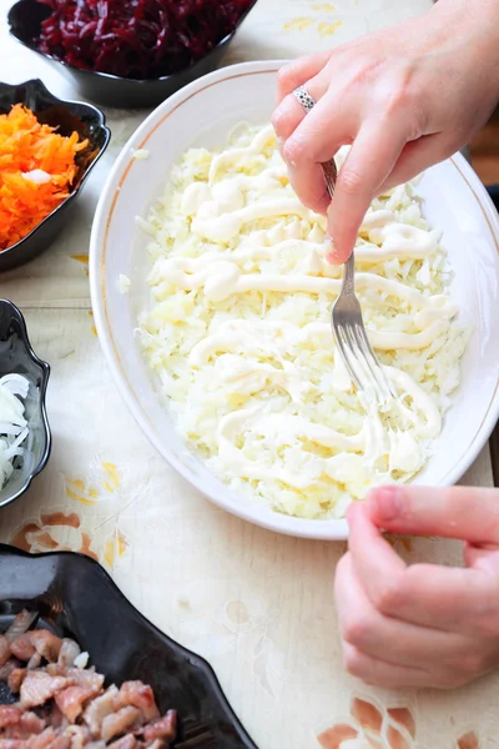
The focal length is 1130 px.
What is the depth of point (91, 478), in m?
0.68
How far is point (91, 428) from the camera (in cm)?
69.5
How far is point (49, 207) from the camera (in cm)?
73.5
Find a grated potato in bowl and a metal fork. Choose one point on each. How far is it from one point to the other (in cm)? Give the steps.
Grated potato in bowl: pixel (282, 332), depth ~ 68.9 cm
Metal fork: pixel (354, 325), depth ~ 68.4 cm
Offset in the image plane ~ 4.4 cm
Depth offset = 68.9 - 68.4 = 0.5 cm
Straight-line distance = sqrt(offset in the image plane**2 + depth offset**2) = sqrt(4.4**2 + 0.5**2) = 4.4 cm
